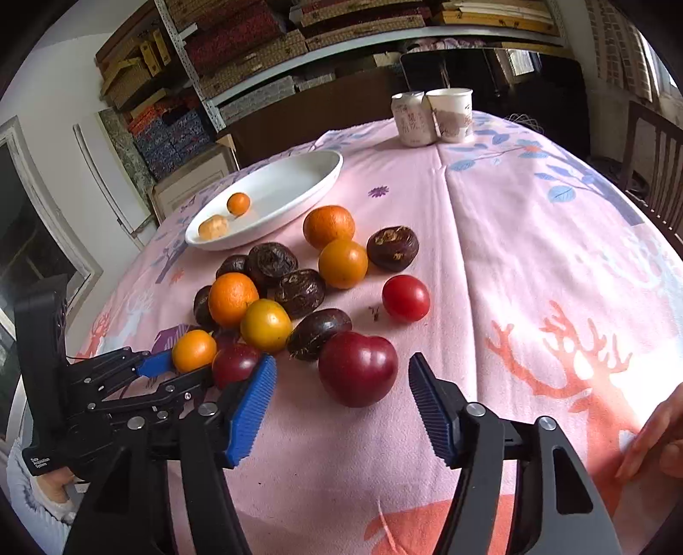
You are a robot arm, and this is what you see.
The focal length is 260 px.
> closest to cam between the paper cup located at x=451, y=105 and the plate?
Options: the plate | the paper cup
the paper cup
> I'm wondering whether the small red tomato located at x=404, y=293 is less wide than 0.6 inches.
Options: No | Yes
No
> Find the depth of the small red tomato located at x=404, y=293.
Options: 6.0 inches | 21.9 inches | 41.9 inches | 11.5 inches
6.0 inches
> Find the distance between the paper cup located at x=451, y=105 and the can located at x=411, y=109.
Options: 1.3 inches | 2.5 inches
2.5 inches
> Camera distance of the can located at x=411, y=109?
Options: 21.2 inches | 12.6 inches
12.6 inches
